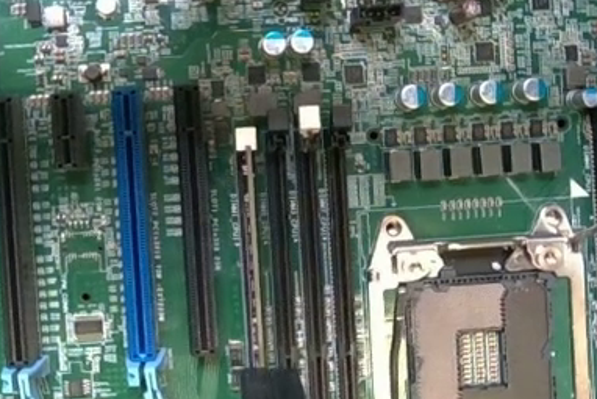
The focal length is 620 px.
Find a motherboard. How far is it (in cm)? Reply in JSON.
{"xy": [83, 291], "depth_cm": 21.2}
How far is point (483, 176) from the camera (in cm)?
20.9
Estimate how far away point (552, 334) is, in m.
0.214
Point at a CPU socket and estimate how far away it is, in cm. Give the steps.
Location: (482, 345)
Endpoints: (369, 336), (587, 323)
Apparent size = √((587 − 369)² + (336 − 323)²) = 218 px
True size ≈ 7.8 cm
Depth = focal length × true size / apparent size = 620 × 7.8 / 218 = 22.2 cm
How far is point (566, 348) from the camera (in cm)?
21.5
